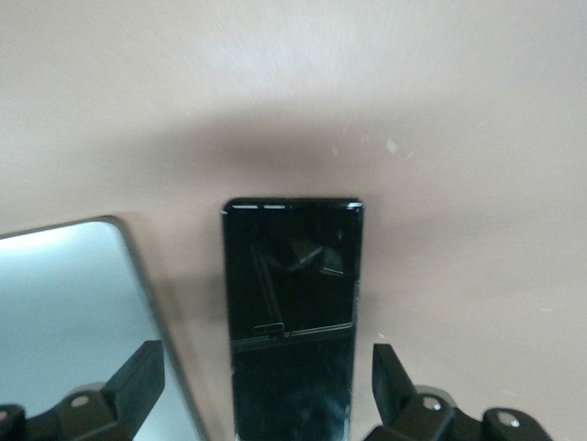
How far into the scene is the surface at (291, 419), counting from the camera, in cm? 21.6cm from the camera.
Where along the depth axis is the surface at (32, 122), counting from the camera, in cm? It's about 16.8cm away.
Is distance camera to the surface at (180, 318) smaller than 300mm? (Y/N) Y
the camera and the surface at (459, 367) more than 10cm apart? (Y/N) Y
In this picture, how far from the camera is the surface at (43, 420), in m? Roughly 0.104m from the viewpoint.
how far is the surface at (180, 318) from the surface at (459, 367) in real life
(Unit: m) The distance is about 0.172m.
